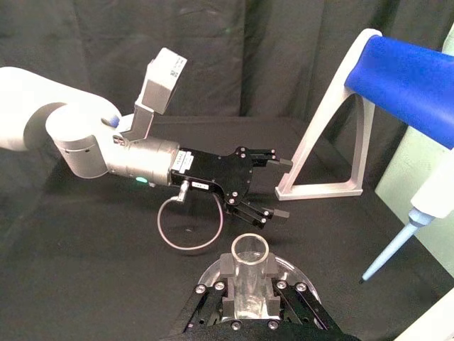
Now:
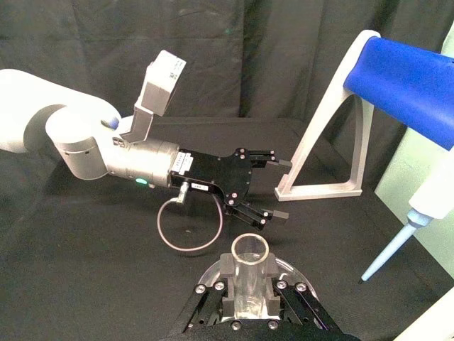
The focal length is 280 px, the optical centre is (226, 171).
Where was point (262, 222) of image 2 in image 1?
[263, 221]
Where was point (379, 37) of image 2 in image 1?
[380, 36]
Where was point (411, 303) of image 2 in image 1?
[411, 303]
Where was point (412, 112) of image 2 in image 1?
[413, 111]
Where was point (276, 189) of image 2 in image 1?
[276, 188]
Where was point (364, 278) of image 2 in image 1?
[364, 277]
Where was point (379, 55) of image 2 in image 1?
[381, 53]
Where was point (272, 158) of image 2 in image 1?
[273, 157]
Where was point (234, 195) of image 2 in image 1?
[234, 194]
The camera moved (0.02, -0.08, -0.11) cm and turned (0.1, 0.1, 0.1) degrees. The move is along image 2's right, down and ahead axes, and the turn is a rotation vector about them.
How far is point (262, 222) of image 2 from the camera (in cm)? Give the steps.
In image 1: (263, 221)
Lens distortion: small
With the camera's turn undone = (263, 221) rotated by (-0.1, -0.1, -0.1) degrees = (263, 221)
Disparity in x = 263 - 262 = 1 px, too small to triangulate
Estimated depth: about 32.7 cm
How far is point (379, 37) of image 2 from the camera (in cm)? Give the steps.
In image 1: (380, 36)
Lens distortion: small
With the camera's turn undone = (380, 36) rotated by (-0.1, -0.1, -0.1) degrees = (379, 36)
Disparity in y = 36 - 37 = -1 px, too small to triangulate
Estimated depth: about 35.6 cm
